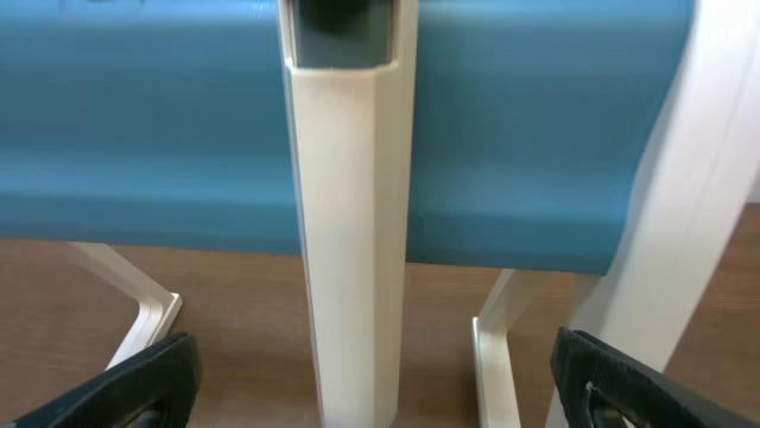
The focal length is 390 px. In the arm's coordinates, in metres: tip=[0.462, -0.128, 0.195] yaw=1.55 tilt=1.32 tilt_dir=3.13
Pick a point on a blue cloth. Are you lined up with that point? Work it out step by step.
Blue cloth: pixel (146, 155)
Where the gripper would land if lowered vertically: (379, 341)
Error right in the image ~ -0.072 m
Error up in the image ~ 0.046 m
Image right, in the arm's axes = (cos(yaw), sin(yaw)) = (cos(1.55), sin(1.55)) = (0.021, 1.000)
Image up, in the arm's axes = (-sin(yaw), cos(yaw)) = (-1.000, 0.021)
Move = error right * image right + error up * image up = -0.072 * (0.021, 1.000) + 0.046 * (-1.000, 0.021) = (-0.048, -0.071) m
Target = tip + move = (0.462, -0.128) + (-0.048, -0.071) = (0.414, -0.199) m
Distance to move = sqrt((-0.048)**2 + (-0.071)**2) = 0.086 m
Lined up (within 0.02 m)? 0.086 >= 0.02, so no
